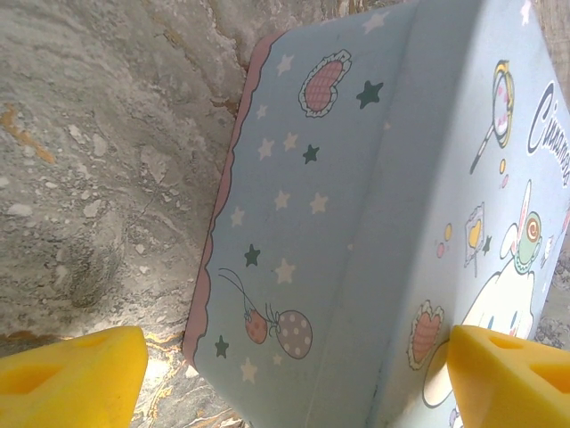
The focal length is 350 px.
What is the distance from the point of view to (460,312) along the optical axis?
0.301 feet

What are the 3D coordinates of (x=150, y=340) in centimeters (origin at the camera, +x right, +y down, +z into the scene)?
(-4.6, 4.1, 11.4)

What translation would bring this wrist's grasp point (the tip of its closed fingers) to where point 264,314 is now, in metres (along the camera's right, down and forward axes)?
(-0.008, -0.008, 0.002)

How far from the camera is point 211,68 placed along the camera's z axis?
10.9 cm

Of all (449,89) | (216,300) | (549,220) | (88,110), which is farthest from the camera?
(549,220)

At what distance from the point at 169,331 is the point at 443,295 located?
0.088 m

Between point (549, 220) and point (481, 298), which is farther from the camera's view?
point (549, 220)

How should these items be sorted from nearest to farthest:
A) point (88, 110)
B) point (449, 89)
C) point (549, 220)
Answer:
point (449, 89)
point (88, 110)
point (549, 220)

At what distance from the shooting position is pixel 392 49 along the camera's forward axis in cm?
7.9

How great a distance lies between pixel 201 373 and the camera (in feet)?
0.369

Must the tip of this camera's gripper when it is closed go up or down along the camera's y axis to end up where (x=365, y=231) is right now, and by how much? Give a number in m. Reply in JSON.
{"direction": "up", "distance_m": 0.031}

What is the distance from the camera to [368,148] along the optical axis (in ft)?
0.260

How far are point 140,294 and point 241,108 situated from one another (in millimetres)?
68

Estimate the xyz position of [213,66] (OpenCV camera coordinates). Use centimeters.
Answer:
(-2.4, -4.6, 10.9)

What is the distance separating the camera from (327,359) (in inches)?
3.07

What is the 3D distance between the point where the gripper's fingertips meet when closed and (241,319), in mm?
18

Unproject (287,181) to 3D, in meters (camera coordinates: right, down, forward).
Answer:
(-0.001, -0.009, 0.096)

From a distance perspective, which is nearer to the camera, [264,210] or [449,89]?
[449,89]

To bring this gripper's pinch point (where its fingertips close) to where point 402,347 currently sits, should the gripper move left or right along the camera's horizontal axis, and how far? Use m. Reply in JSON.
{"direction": "right", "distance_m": 0.022}

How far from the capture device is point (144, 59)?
9.5cm

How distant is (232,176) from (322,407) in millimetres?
72

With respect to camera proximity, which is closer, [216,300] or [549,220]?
[216,300]

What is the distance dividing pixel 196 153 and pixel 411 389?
89 millimetres

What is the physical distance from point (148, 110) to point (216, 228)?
0.042 meters

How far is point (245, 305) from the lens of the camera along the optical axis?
0.331 feet

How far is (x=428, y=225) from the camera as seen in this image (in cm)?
6.9

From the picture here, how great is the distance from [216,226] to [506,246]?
9.2 cm
